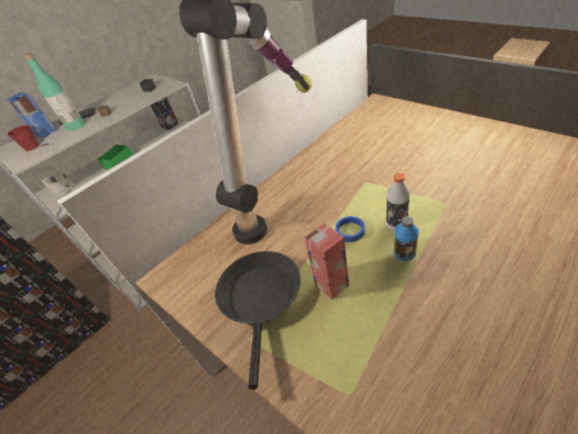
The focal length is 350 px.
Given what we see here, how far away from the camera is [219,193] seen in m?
1.061

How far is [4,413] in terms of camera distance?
177.0cm

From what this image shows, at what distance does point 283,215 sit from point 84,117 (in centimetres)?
109.5

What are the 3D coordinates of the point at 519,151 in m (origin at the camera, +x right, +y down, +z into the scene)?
(0.838, -0.238, 1.244)

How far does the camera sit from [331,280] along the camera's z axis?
89.4 centimetres

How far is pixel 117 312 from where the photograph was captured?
2092mm

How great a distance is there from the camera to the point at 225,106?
0.909m

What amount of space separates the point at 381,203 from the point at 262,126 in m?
0.528

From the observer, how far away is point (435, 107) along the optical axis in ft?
5.102

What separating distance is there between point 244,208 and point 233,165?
132 mm

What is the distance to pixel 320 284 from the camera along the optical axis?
3.113 feet

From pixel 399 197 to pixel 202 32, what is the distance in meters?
0.639

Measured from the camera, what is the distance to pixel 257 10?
39.02 inches

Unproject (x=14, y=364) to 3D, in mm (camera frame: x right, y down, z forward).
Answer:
(-1296, 701, 1747)

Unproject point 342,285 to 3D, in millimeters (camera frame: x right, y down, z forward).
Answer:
(147, 187, 944)

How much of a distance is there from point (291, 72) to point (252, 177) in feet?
1.440

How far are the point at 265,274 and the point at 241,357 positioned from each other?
250mm

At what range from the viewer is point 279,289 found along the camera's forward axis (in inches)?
39.31
